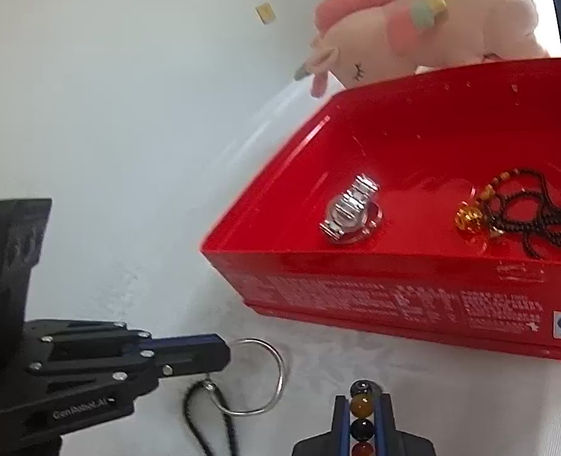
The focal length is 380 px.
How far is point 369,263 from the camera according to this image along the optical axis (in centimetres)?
16.7

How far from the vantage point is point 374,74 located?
0.435 m

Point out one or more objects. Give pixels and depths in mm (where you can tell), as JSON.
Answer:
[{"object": "whole ring", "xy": [253, 375]}, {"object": "dark braided cord", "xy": [214, 437]}, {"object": "silver metal wristwatch", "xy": [352, 208], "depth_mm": 285}, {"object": "golden pendant", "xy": [522, 223], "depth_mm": 203}]

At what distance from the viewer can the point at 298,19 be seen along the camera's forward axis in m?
1.588

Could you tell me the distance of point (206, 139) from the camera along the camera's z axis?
1.356 metres

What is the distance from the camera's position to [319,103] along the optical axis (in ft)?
1.993

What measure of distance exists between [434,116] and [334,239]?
0.532 ft

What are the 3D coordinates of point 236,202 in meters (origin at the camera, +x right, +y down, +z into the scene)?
(-0.033, -0.020, 0.288)

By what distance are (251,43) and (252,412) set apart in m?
1.516

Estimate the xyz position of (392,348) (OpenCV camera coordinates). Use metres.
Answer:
(0.061, 0.066, 0.197)

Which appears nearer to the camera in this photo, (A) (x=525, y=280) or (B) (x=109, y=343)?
(A) (x=525, y=280)

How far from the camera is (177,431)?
9.43 inches

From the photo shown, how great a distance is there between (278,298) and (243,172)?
1.067 ft

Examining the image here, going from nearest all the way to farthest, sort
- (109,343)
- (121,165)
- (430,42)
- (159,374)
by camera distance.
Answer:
(159,374) < (109,343) < (430,42) < (121,165)

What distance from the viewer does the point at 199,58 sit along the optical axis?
1.302m

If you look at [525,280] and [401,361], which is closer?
[525,280]

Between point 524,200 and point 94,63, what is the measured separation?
4.095 feet

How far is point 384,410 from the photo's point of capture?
97mm
